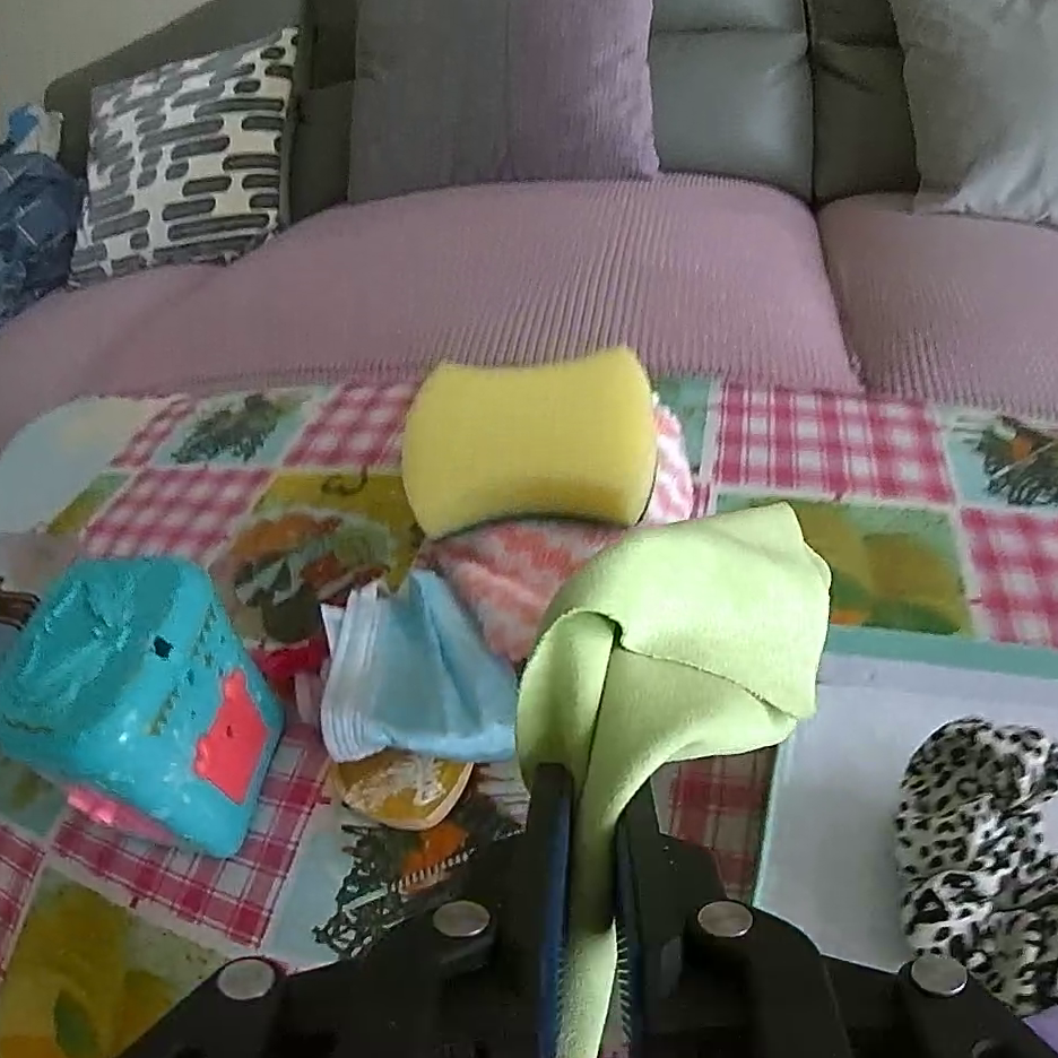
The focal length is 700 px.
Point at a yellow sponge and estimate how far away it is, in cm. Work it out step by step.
Position in the image: (528, 441)
Endpoints: (404, 449), (653, 434)
Span in the image = √((653 - 404)² + (449 - 434)²) = 249 px
Real span ≈ 9.7 cm
Depth = focal length · real span / span in the image = 700 · 9.7 / 249 = 27.3 cm
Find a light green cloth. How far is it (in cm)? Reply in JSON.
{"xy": [682, 640], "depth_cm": 12.7}
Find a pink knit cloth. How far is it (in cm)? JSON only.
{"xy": [522, 573], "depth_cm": 27.2}
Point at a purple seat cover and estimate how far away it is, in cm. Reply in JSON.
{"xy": [569, 279], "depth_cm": 52.6}
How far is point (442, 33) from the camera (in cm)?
61.7
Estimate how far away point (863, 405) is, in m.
0.36
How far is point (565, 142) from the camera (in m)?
0.69
